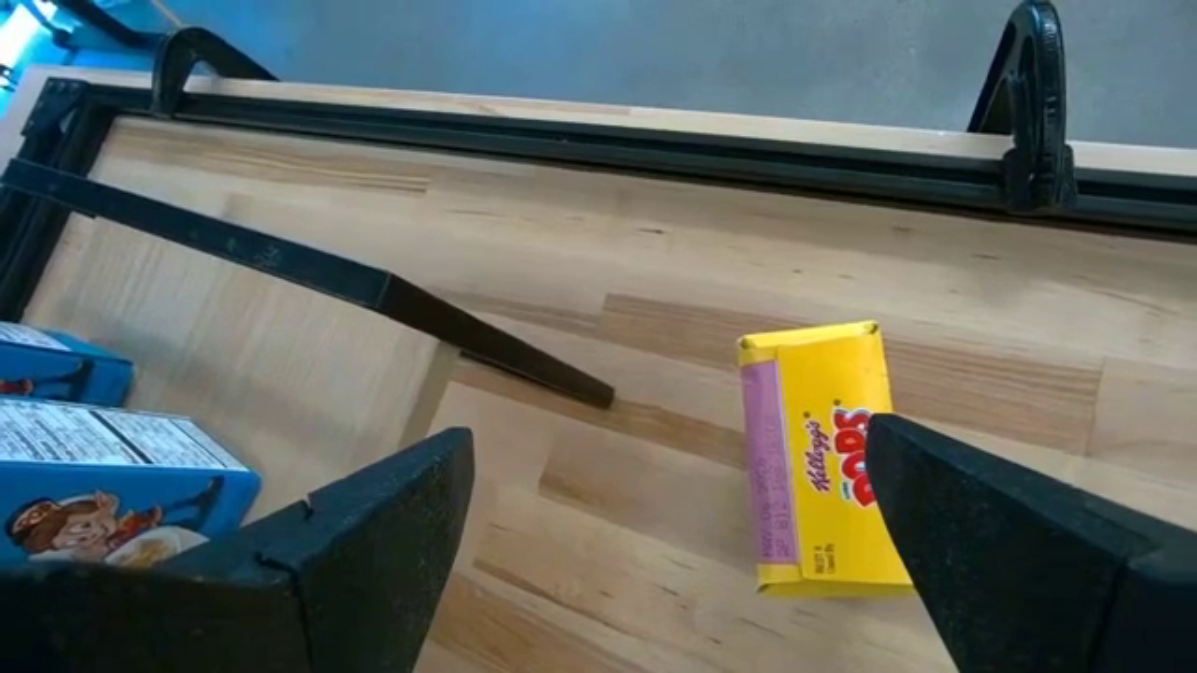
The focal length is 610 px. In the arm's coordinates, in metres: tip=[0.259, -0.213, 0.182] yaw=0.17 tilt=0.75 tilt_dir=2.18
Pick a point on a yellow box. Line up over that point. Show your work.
Yellow box: pixel (822, 458)
Spot straight below the gripper: (739, 473)
Offset right in the image ≈ 0.023 m
Offset up in the image ≈ 0.003 m
Image right, in the arm's axes = (cos(yaw), sin(yaw)) = (cos(0.17), sin(0.17)) = (0.986, 0.169)
Image up, in the arm's axes = (-sin(yaw), cos(yaw)) = (-0.169, 0.986)
Move = offset right × image right + offset up × image up = 0.023 × (0.986, 0.169) + 0.003 × (-0.169, 0.986) = (0.022, 0.007) m
Goal = tip + move = (0.259, -0.213) + (0.022, 0.007) = (0.281, -0.206) m
Distance to move = √(0.022² + 0.007²) = 0.023 m
Lined up already (within 0.02 m)? 0.023 ≥ 0.02, so no
